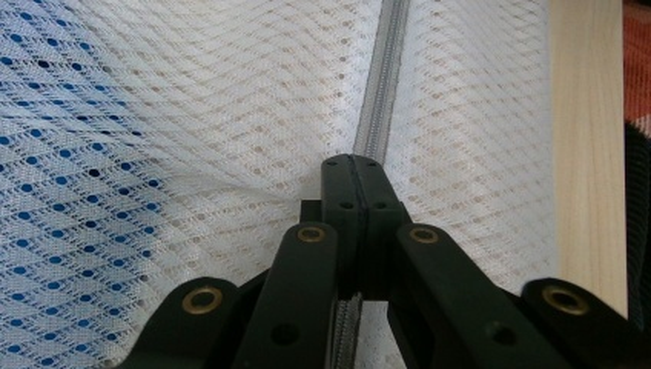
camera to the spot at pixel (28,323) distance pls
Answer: about 8.5 cm
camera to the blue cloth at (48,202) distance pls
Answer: about 8.8 cm
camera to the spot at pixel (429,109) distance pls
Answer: about 11.1 cm
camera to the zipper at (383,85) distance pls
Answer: about 11.5 cm
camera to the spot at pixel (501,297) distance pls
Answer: about 5.3 cm
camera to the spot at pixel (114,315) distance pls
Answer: about 9.3 cm
